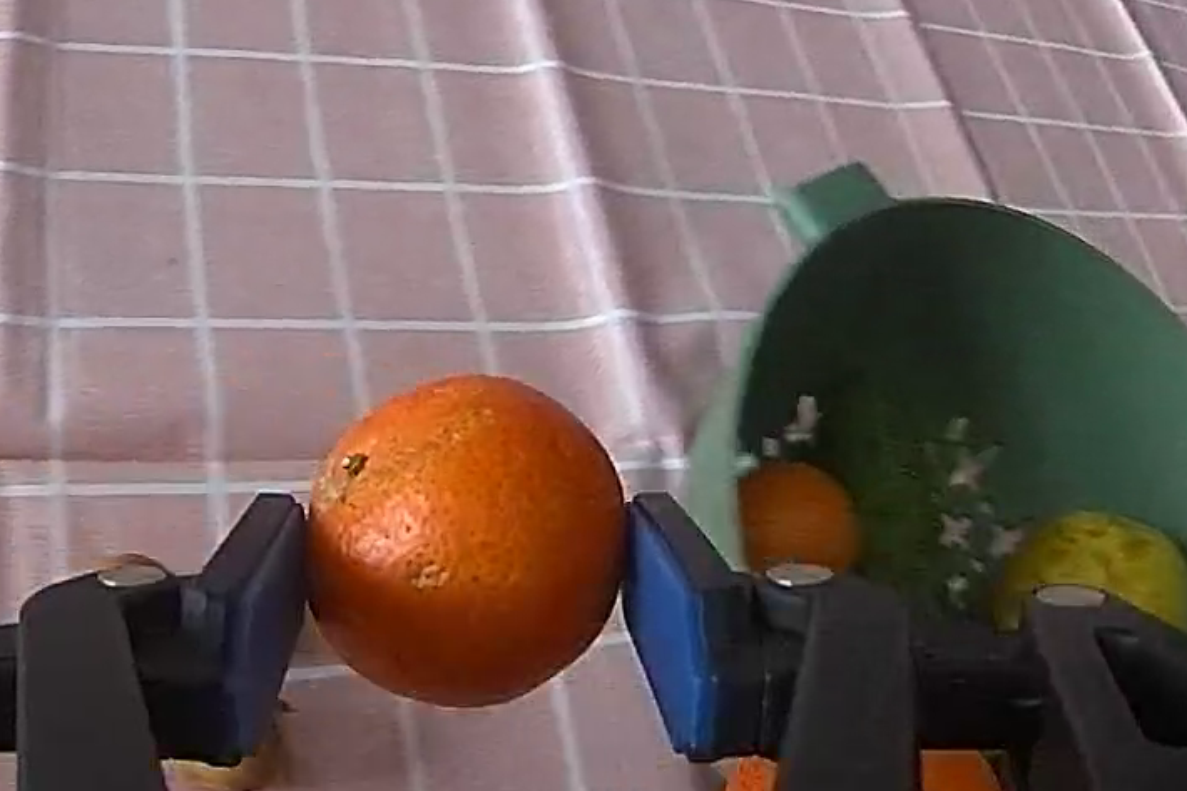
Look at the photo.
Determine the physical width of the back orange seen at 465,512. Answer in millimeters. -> I'd estimate 36 millimeters.
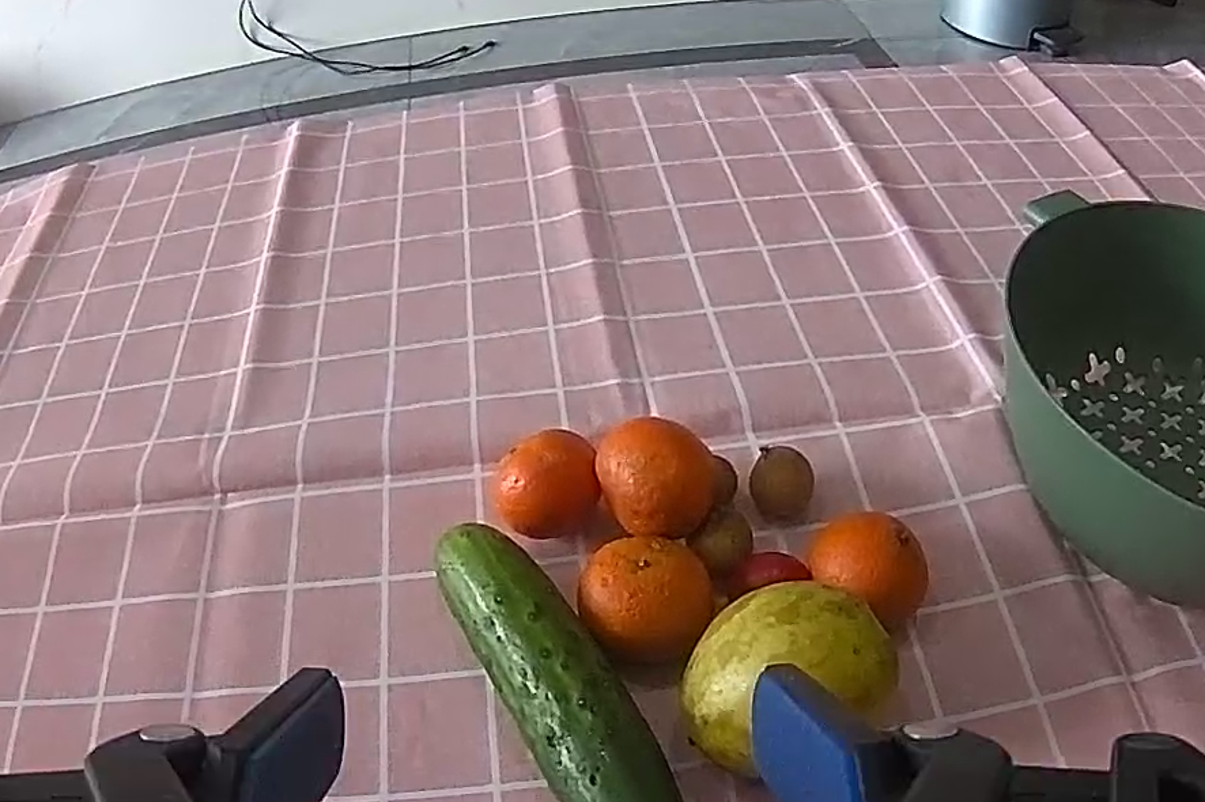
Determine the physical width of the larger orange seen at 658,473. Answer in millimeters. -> I'd estimate 42 millimeters.
